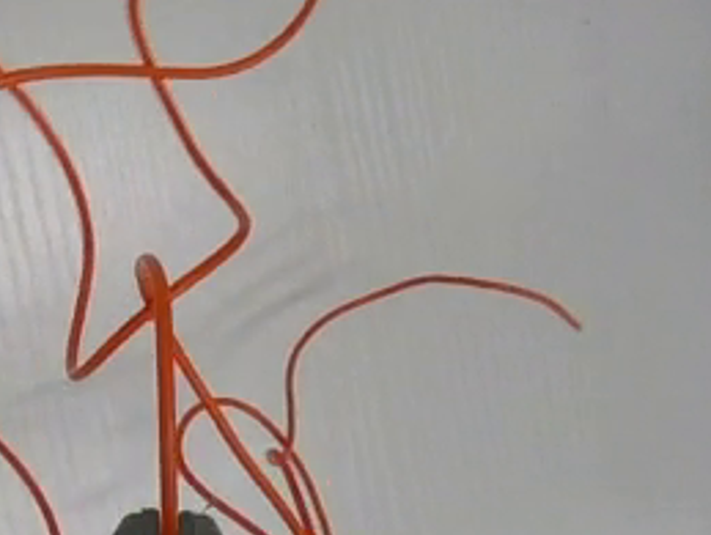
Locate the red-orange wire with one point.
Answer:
(163, 371)

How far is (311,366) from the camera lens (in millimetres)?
291

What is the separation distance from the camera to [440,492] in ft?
1.046

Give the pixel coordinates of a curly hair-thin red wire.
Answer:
(166, 426)

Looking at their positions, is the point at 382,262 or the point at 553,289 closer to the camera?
the point at 382,262

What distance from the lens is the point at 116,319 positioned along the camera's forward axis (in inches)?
10.15

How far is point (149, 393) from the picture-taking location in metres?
0.264

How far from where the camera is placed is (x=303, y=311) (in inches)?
11.34

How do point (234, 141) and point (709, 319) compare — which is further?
point (709, 319)

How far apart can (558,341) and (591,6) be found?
0.325 ft

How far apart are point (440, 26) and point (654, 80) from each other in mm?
83

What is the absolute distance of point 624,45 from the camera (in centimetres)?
34.6

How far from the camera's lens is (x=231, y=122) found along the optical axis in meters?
0.274

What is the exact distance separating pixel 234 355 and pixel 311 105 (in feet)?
0.225

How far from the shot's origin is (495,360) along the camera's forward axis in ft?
1.073

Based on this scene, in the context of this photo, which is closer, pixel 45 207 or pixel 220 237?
pixel 45 207

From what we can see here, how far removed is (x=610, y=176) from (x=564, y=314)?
0.044 meters

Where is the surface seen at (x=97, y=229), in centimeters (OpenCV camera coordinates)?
(-6.4, -0.9, 25.4)

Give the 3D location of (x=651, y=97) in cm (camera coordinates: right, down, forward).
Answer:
(8.8, -5.1, 35.4)
